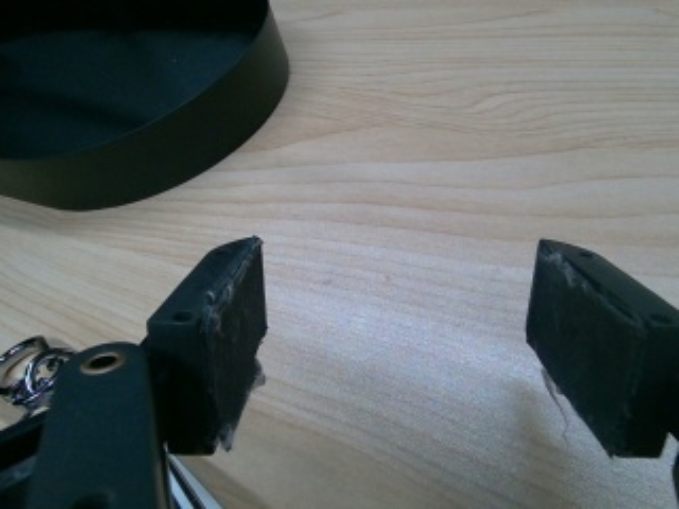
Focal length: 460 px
What distance is pixel (228, 179) from the camera at? No need to be exact.
Answer:
8 in
Which is nearer in depth, pixel (357, 98) or pixel (559, 98)?
Answer:
pixel (559, 98)
Compare the depth of pixel (132, 363) and pixel (9, 217). Which is farther?
Answer:
pixel (9, 217)
How far does pixel (9, 217) sit from pixel (88, 58)? No need to be exact.
Answer:
5 in
Which is closest to the camera between pixel (88, 58) and pixel (181, 444)?
Answer:
pixel (181, 444)
